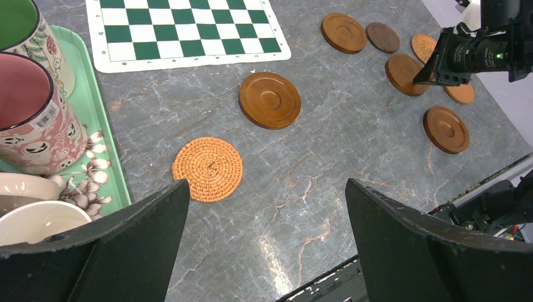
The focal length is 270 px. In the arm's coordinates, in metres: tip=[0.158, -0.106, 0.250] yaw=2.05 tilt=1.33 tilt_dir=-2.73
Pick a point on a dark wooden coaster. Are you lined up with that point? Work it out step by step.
Dark wooden coaster: at (269, 97)
Where the gripper would land if lowered straight down: (217, 241)
Error right in the picture ≈ 0.068 m
Error up in the picture ≈ 0.241 m
Picture right, in the arm's axes = (cos(yaw), sin(yaw)) = (cos(2.05), sin(2.05)) = (-0.461, 0.887)
Picture up, in the arm's axes = (-sin(yaw), cos(yaw)) = (-0.887, -0.461)
Move = error right * picture right + error up * picture up = 0.068 * (-0.461, 0.887) + 0.241 * (-0.887, -0.461) = (-0.245, -0.051) m
Target = tip + move = (0.158, -0.106) + (-0.245, -0.051) = (-0.087, -0.157) m
Length of the move = sqrt((-0.245)^2 + (-0.051)^2) = 0.250 m
Lined up (within 0.02 m)? 0.250 >= 0.02, so no
